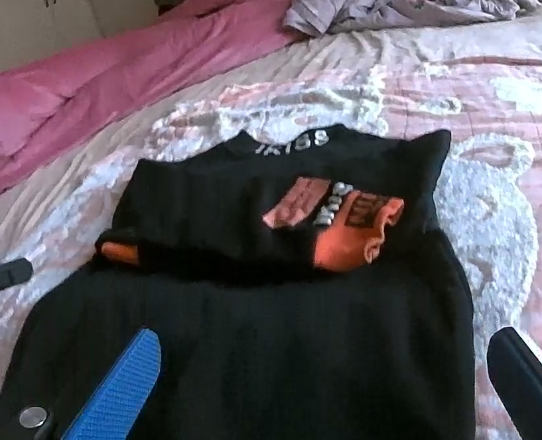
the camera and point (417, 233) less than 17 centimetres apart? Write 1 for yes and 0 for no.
0
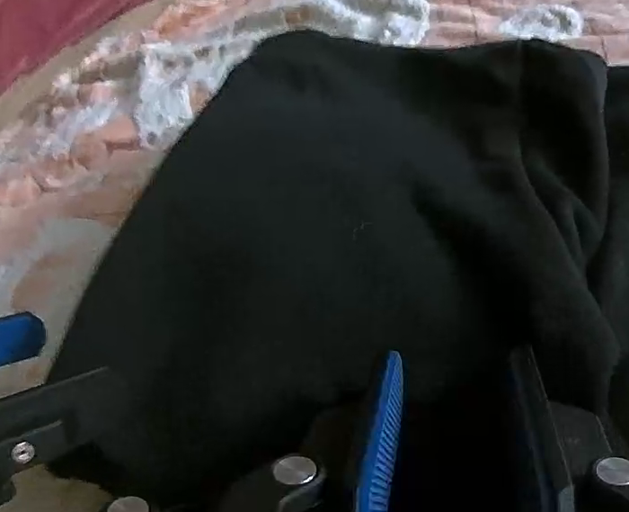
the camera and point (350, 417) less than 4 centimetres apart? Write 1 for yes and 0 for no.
0
